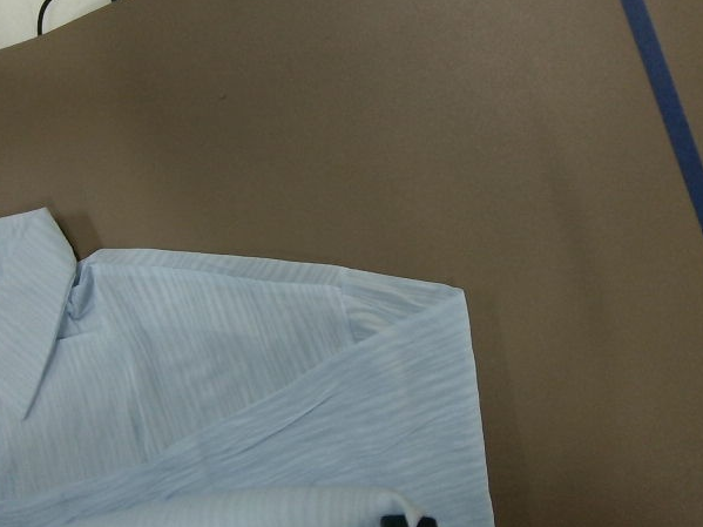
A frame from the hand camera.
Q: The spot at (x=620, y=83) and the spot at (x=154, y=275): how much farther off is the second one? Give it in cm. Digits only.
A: 4.8
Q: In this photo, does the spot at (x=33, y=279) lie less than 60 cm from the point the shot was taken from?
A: Yes
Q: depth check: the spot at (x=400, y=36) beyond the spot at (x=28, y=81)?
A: No
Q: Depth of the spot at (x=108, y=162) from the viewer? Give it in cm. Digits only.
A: 31.7
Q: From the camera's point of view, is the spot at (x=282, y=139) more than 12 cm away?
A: Yes
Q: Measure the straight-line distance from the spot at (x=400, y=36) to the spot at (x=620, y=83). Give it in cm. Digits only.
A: 11.2
